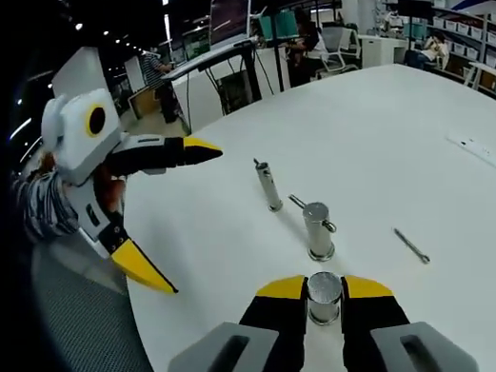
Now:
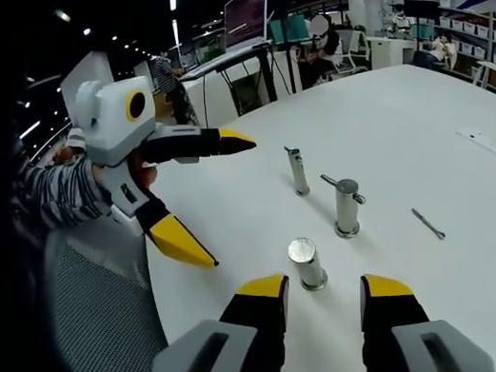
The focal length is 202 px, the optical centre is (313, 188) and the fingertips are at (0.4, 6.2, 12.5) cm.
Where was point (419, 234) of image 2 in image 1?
[402, 258]
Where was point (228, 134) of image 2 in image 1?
[193, 143]
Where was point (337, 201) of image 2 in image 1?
[307, 225]
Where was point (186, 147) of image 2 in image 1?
[151, 158]
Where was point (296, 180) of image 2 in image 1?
[267, 195]
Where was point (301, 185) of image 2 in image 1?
[273, 200]
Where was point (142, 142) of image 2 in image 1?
[107, 156]
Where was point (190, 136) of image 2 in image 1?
[154, 147]
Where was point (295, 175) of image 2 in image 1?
[266, 190]
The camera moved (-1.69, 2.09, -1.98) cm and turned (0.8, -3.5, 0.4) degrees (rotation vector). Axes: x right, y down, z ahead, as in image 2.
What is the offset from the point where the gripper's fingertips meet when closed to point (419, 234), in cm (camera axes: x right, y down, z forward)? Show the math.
Same point in image 1: (402, 258)
Lens distortion: significant, but it mostly cancels in the depth
With the camera's turn undone = (402, 258) rotated by (-0.8, 3.5, -0.4) degrees = (418, 263)
Parallax in y = 263 - 234 = 29 px
Pixels from centre = 263 - 188 = 75 px
Depth = (focal length * move down - pixels from centre * move ahead) / parallax = (202 * 2.09 - 75 * (-1.98)) / 29 = (422.18 - (-148.5)) / 29 = 570.68 / 29 = 19.7 cm
Right of the camera ≈ 11.8 cm
Down from the camera ≈ 5.2 cm
Offset = (right, down, depth) - fingertips = (11.8, 5.2, 19.7) - (0.4, 6.2, 12.5) = (11.4, -1.0, 7.2) cm
Would the fingertips close on that exact spot? no
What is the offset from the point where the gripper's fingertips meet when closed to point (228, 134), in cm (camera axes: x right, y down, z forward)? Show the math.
Same point in image 1: (193, 143)
Lens distortion: too large to triangulate
Estimated depth ≈ 21.2 cm
Right of the camera ≈ -9.8 cm
Down from the camera ≈ -6.1 cm
Offset = (right, down, depth) - fingertips = (-9.8, -6.1, 21.2) - (0.4, 6.2, 12.5) = (-10.2, -12.3, 8.7) cm
Would the fingertips close on that exact spot? no
